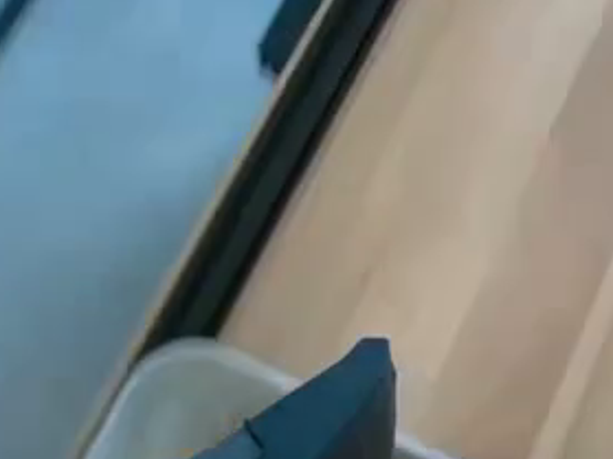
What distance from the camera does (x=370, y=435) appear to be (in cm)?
8.7

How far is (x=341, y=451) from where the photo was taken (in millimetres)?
75

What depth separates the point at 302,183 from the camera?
346 millimetres

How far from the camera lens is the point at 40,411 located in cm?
132.1

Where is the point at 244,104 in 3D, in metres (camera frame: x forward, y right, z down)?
(1.415, -0.108, -0.236)

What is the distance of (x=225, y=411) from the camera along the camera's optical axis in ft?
0.864

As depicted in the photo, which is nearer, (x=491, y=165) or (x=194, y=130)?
(x=491, y=165)

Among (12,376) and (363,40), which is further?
(12,376)

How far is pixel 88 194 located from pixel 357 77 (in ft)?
3.890

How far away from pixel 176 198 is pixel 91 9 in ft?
1.737

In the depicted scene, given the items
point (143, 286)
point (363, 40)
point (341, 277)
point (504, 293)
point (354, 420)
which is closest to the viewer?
point (354, 420)

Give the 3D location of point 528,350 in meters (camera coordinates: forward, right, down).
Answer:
(0.282, 0.091, 0.050)

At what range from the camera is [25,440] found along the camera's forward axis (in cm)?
131.2

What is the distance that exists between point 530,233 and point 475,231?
24mm

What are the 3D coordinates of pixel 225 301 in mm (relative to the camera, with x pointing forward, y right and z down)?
(334, -34, 33)

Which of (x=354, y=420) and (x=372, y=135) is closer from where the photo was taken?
(x=354, y=420)

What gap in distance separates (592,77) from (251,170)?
0.163 m

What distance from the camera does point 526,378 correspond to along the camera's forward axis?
0.278 m

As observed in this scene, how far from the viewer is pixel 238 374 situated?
9.44 inches

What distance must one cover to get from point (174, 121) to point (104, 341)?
0.432 metres

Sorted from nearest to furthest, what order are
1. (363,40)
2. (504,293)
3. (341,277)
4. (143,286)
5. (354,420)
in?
(354,420)
(504,293)
(341,277)
(363,40)
(143,286)

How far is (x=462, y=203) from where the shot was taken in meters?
0.314

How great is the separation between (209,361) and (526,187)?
6.11 inches
